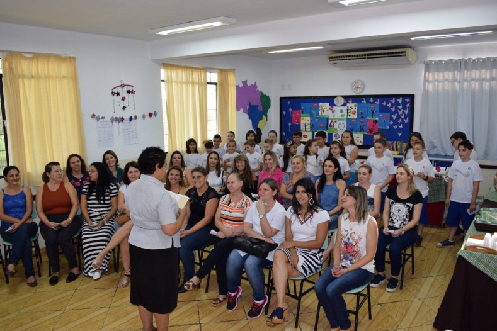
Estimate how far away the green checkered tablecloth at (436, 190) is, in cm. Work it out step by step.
Edges: (435, 178), (435, 202)
True size ≈ 34.7 cm
Size in the image = 202 - 178 = 24 px
Focal length ≈ 390 px
Depth = focal length * true size / size in the image = 390 * 34.7 / 24 = 563.9 cm
